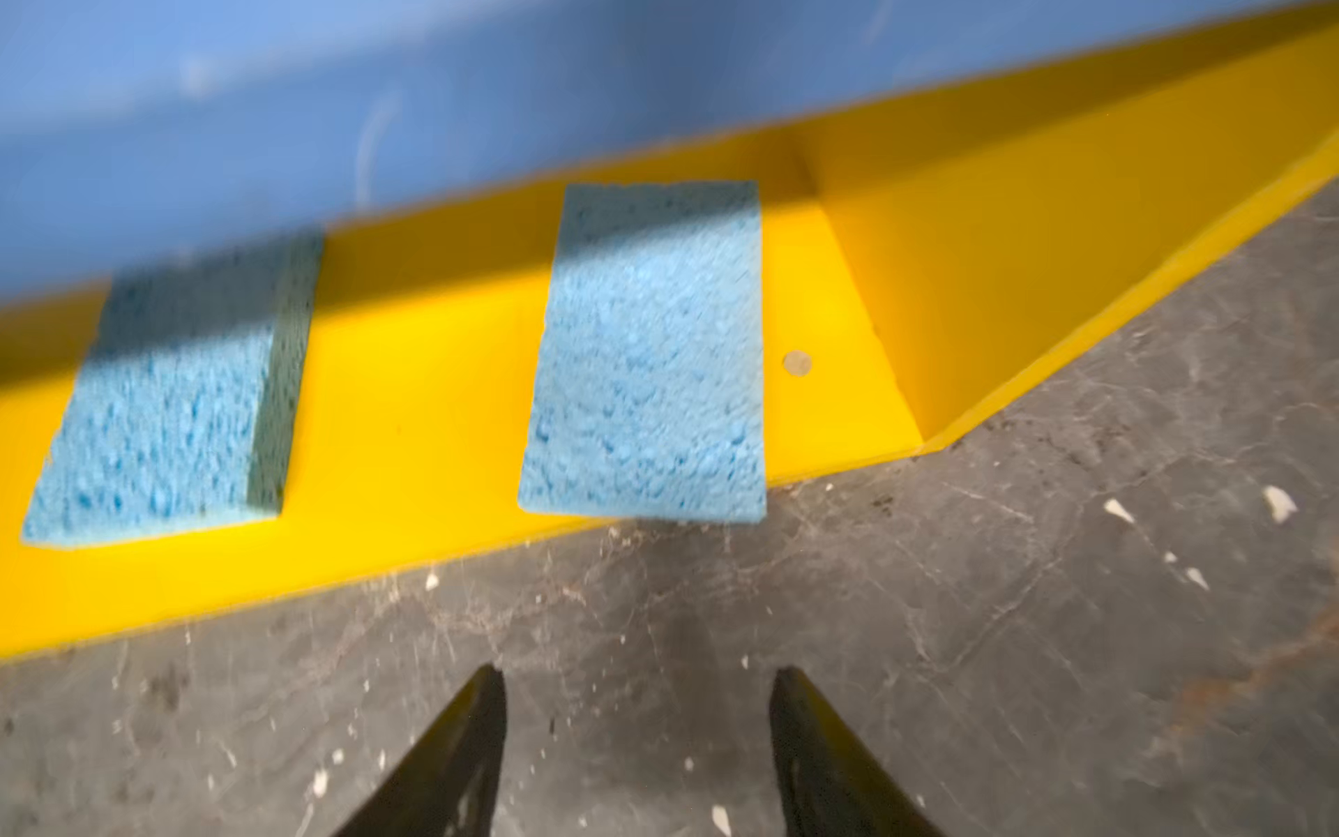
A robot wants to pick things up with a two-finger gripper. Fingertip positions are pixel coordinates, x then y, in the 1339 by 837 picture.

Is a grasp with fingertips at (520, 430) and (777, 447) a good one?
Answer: Yes

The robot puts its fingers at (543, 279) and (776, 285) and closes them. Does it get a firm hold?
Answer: Yes

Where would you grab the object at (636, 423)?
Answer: [[530, 338], [779, 345]]

